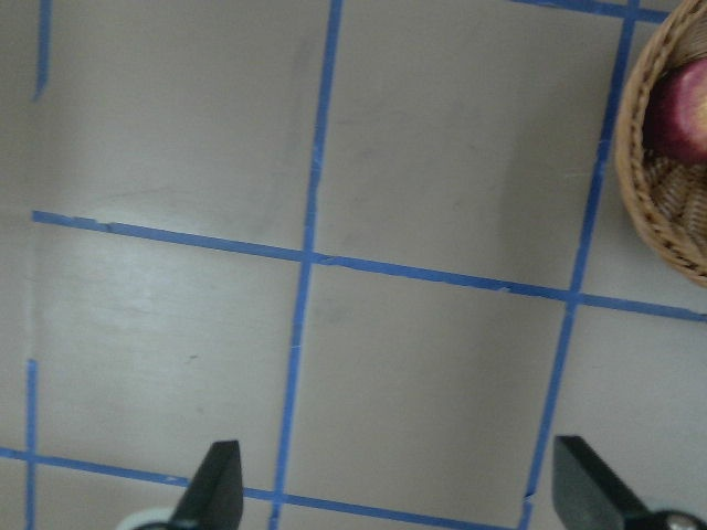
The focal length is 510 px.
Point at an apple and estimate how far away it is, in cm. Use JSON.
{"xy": [676, 113], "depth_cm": 38.6}
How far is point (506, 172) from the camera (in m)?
0.451
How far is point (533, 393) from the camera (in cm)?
48.5
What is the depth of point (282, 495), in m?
0.511
